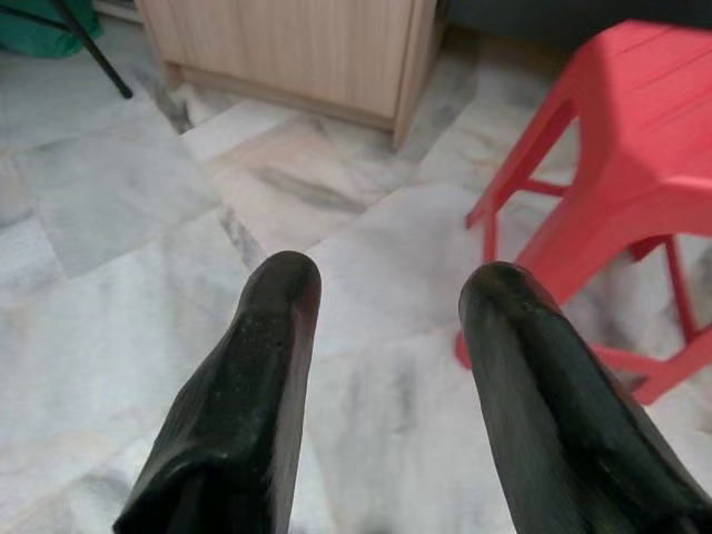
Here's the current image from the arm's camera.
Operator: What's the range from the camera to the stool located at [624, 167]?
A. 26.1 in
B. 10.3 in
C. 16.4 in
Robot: C
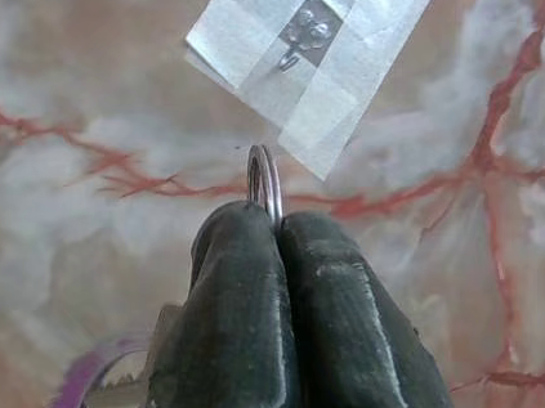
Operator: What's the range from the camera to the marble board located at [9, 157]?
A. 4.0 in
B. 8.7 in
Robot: B
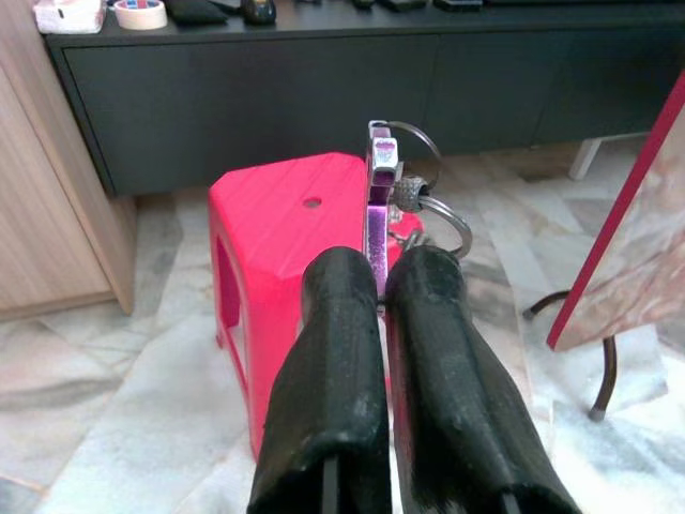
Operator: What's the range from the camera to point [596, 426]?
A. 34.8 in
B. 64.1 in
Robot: A
